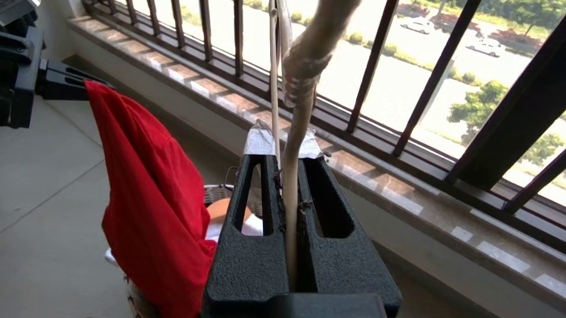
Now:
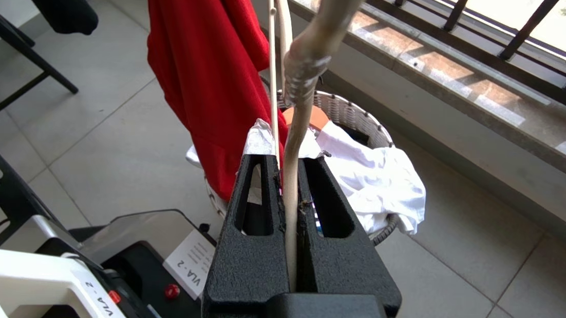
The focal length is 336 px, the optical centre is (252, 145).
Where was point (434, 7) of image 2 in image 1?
[337, 113]
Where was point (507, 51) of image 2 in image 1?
[397, 149]
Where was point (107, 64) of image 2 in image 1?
[31, 161]
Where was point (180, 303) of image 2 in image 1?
out of view
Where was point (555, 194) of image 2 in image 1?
[458, 274]
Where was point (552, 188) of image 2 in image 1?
[455, 269]
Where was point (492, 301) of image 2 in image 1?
out of view
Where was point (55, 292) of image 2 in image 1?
out of view
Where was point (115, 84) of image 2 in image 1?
[37, 181]
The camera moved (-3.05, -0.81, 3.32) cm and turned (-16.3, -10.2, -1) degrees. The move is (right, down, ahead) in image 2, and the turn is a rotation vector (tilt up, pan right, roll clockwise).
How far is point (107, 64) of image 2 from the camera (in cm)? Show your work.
Match in image 1: (31, 161)
Lens distortion: small
Corrected for the turn = (31, 161) rotated by (16.3, 10.2, 1) degrees = (105, 64)
Parallax in x = 105 − 107 = -2 px, too small to triangulate
Estimated depth ≈ 131.5 cm
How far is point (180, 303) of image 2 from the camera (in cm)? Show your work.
Match in image 1: out of view, so can't triangulate
Estimated depth ≈ 65.5 cm
